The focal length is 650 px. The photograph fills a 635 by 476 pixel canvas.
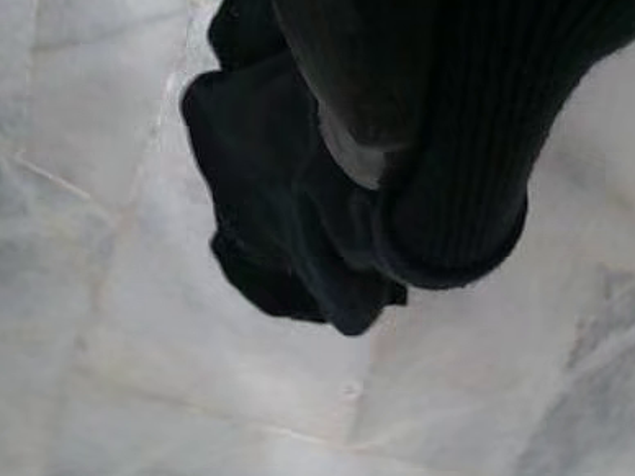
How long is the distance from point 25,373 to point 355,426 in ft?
1.042

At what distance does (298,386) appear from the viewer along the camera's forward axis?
64.9cm

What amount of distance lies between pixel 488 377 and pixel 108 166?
416 millimetres

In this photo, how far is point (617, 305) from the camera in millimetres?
634

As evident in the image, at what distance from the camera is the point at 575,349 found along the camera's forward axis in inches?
25.17

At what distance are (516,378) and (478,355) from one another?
47 mm

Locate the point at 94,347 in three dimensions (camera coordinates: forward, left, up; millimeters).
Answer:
(648, 209, -104)

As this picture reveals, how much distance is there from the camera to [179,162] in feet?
2.048

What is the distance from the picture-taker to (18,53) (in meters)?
0.618

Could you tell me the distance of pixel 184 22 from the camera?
610mm

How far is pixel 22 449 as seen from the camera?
2.168 ft

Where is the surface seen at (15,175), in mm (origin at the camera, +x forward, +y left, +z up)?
(632, 272, 56)

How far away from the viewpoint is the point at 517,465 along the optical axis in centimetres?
65.3

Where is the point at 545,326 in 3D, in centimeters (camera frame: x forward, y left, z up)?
(63.8, -23.0, -8.9)

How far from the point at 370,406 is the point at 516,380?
0.150 metres

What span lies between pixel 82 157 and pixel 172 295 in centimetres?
14.9

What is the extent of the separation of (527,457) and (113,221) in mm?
470

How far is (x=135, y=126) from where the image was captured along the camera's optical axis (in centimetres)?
62.2
